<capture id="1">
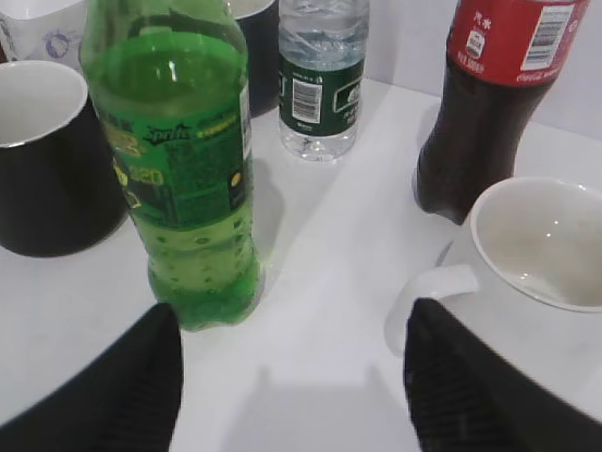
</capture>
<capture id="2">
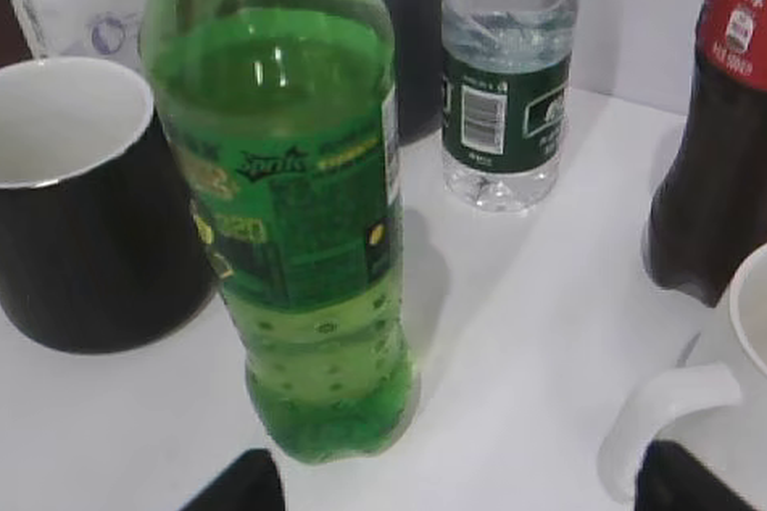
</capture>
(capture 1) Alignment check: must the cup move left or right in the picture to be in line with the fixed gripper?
Right
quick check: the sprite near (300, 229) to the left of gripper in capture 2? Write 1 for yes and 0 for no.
1
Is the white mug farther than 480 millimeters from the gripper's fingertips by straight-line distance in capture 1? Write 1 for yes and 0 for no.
0
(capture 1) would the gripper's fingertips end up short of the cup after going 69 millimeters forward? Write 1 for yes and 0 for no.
1
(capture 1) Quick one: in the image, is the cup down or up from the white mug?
Up
